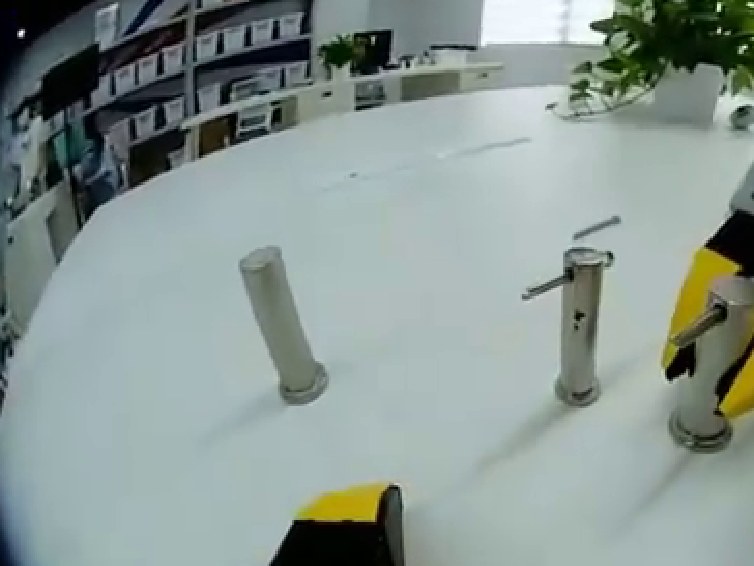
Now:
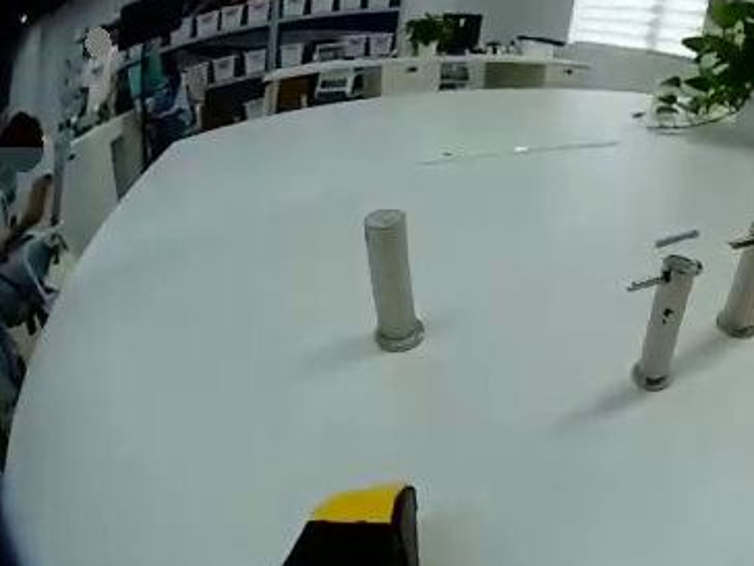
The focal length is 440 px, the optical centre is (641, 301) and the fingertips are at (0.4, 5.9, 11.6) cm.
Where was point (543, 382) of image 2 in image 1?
[456, 416]
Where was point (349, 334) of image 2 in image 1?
[251, 392]
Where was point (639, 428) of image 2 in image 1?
[567, 455]
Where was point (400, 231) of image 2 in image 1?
[278, 269]
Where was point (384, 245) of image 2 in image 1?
[264, 287]
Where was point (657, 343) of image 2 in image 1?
[574, 351]
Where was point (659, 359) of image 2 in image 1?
[581, 370]
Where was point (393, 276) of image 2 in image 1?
[280, 319]
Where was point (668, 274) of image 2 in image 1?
[571, 271]
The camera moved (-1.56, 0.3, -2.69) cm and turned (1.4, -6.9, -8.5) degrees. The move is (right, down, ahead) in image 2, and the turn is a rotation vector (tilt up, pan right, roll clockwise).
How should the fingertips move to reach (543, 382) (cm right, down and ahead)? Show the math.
Same point in image 1: (456, 416)
Lens distortion: too large to triangulate
Estimated depth ≈ 19.4 cm
Right of the camera ≈ -4.4 cm
Down from the camera ≈ 3.7 cm
Offset = (right, down, depth) - fingertips = (-4.4, 3.7, 19.4) - (0.4, 5.9, 11.6) = (-4.8, -2.2, 7.8) cm
If I closed now, would that point be between the fingertips? no
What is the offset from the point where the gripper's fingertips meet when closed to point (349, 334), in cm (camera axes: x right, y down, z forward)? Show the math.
Same point in image 1: (251, 392)
Lens distortion: too large to triangulate
Estimated depth ≈ 18.8 cm
Right of the camera ≈ -14.9 cm
Down from the camera ≈ 1.7 cm
Offset = (right, down, depth) - fingertips = (-14.9, 1.7, 18.8) - (0.4, 5.9, 11.6) = (-15.3, -4.2, 7.2) cm
If I closed now, would that point be between the fingertips? no
